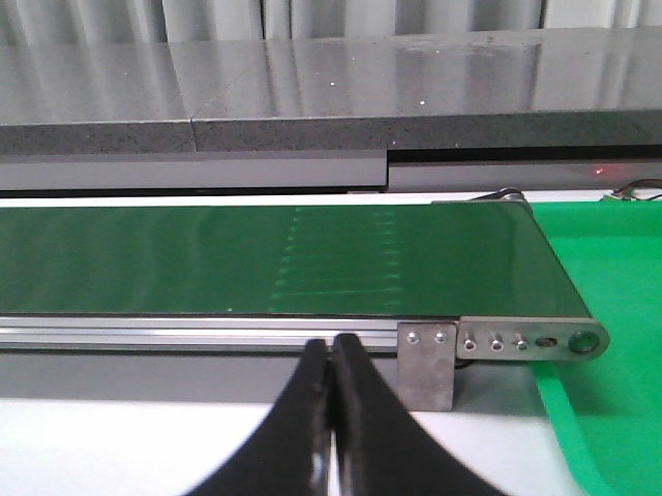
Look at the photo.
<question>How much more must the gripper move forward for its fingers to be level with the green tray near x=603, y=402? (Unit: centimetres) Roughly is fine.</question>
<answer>About 16 centimetres</answer>
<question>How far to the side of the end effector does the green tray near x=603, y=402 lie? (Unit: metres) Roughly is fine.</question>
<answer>Right: 0.17 metres</answer>
